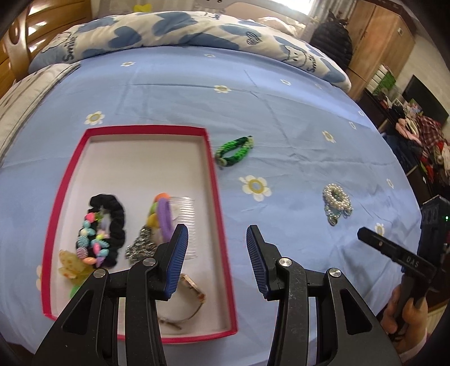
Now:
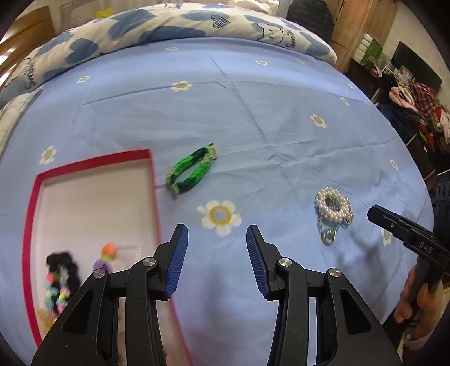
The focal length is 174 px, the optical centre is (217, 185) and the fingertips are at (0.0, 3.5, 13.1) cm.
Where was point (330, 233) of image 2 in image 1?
[334, 217]
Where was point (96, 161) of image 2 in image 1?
[151, 129]
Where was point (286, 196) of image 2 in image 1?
[302, 183]
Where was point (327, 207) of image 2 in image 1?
[332, 196]
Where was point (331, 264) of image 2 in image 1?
[335, 241]
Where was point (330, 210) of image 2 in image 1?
[335, 199]
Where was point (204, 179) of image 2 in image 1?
[244, 160]
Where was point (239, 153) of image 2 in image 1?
[269, 148]
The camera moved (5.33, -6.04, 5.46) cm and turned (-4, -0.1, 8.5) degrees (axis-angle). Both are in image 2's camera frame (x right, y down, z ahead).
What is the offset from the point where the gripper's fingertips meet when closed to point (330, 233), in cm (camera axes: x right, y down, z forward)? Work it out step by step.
In image 1: (334, 217)
Lens distortion: too large to triangulate
Depth ≈ 20.2 cm
Right of the camera ≈ 16.0 cm
Down from the camera ≈ 6.8 cm
Offset = (right, down, depth) - fingertips = (16.0, 6.8, 20.2) - (0.0, 3.5, 13.1) = (16.0, 3.3, 7.1) cm
Would the fingertips close on that exact spot? no
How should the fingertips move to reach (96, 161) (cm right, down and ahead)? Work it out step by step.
In image 1: (151, 129)
Lens distortion: too large to triangulate
Depth ≈ 19.6 cm
Right of the camera ≈ -16.7 cm
Down from the camera ≈ -3.4 cm
Offset = (right, down, depth) - fingertips = (-16.7, -3.4, 19.6) - (0.0, 3.5, 13.1) = (-16.7, -6.9, 6.5) cm
Would the fingertips close on that exact spot? no
